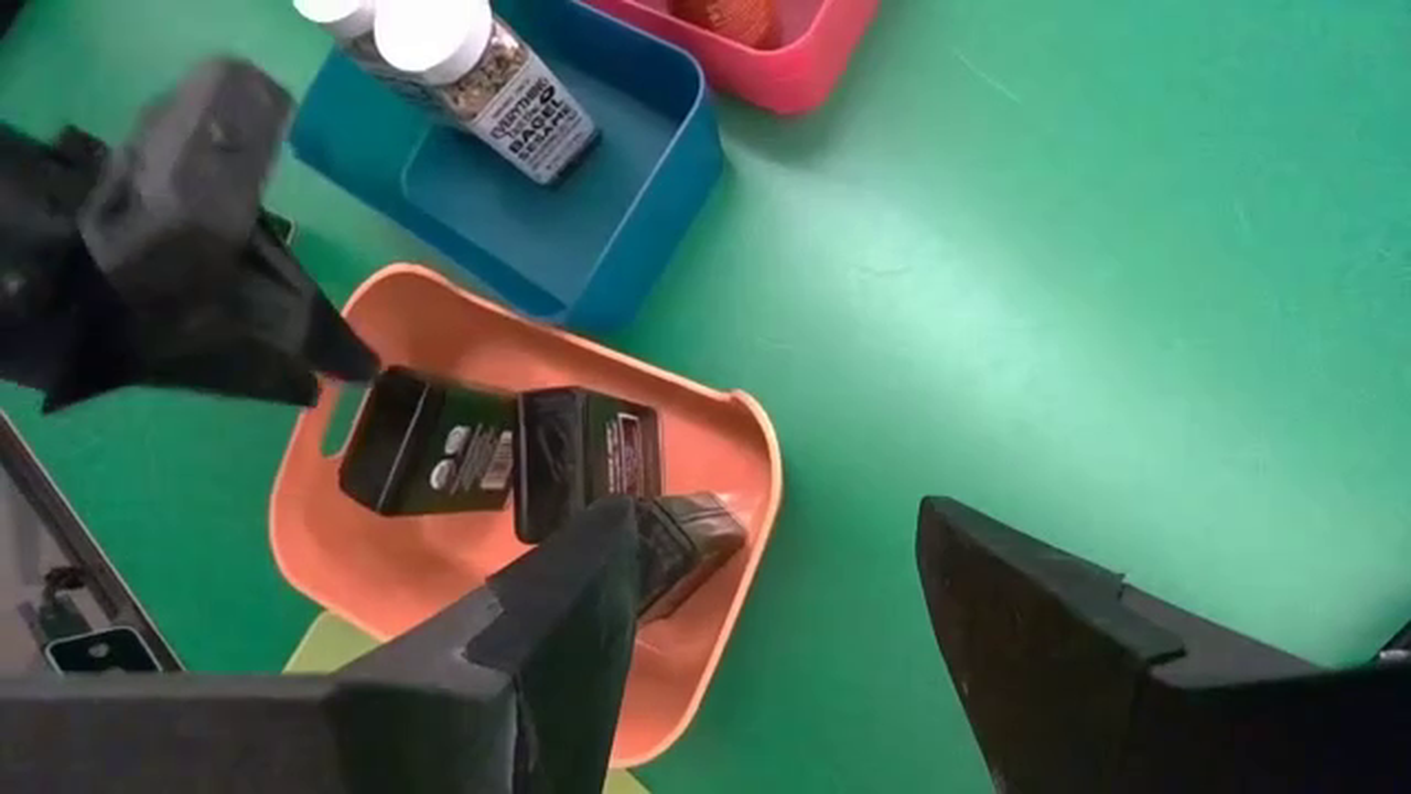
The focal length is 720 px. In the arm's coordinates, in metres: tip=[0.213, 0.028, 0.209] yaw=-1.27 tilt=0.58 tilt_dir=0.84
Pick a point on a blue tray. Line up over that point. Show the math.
Blue tray: pixel (565, 245)
Spot straight below the gripper: (896, 506)
Offset right in the picture ~ -0.160 m
Offset up in the picture ~ 0.131 m
Picture right, in the arm's axes = (cos(yaw), sin(yaw)) = (cos(-1.27), sin(-1.27)) = (0.296, -0.955)
Picture up, in the arm's axes = (-sin(yaw), cos(yaw)) = (0.955, 0.296)
Move = offset right * picture right + offset up * picture up = -0.160 * (0.296, -0.955) + 0.131 * (0.955, 0.296) = (0.078, 0.192) m
Target = tip + move = (0.213, 0.028) + (0.078, 0.192) = (0.291, 0.220) m
Distance to move = sqrt(0.078**2 + 0.192**2) = 0.207 m
Lined up already (within 0.02 m)? 0.207 >= 0.02, so no
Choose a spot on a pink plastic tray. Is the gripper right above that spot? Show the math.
Pink plastic tray: pixel (384, 570)
Spot straight below the gripper: (896, 506)
Offset right in the picture ~ -0.228 m
Offset up in the picture ~ -0.031 m
Picture right, in the arm's axes = (cos(yaw), sin(yaw)) = (cos(-1.27), sin(-1.27)) = (0.296, -0.955)
Picture up, in the arm's axes = (-sin(yaw), cos(yaw)) = (0.955, 0.296)
Move = offset right * picture right + offset up * picture up = -0.228 * (0.296, -0.955) + (-0.031) * (0.955, 0.296) = (-0.097, 0.209) m
Target = tip + move = (0.213, 0.028) + (-0.097, 0.209) = (0.116, 0.237) m
Distance to move = sqrt((-0.097)**2 + 0.209**2) = 0.230 m
Lined up (within 0.02 m)? 0.230 >= 0.02, so no
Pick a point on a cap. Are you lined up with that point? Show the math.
Cap: pixel (433, 31)
Spot straight below the gripper: (896, 506)
Offset right in the picture ~ -0.158 m
Offset up in the picture ~ 0.181 m
Picture right, in the arm's axes = (cos(yaw), sin(yaw)) = (cos(-1.27), sin(-1.27)) = (0.296, -0.955)
Picture up, in the arm's axes = (-sin(yaw), cos(yaw)) = (0.955, 0.296)
Move = offset right * picture right + offset up * picture up = -0.158 * (0.296, -0.955) + 0.181 * (0.955, 0.296) = (0.126, 0.204) m
Target = tip + move = (0.213, 0.028) + (0.126, 0.204) = (0.339, 0.232) m
Distance to move = sqrt(0.126**2 + 0.204**2) = 0.240 m
Lined up (within 0.02 m)? 0.240 >= 0.02, so no
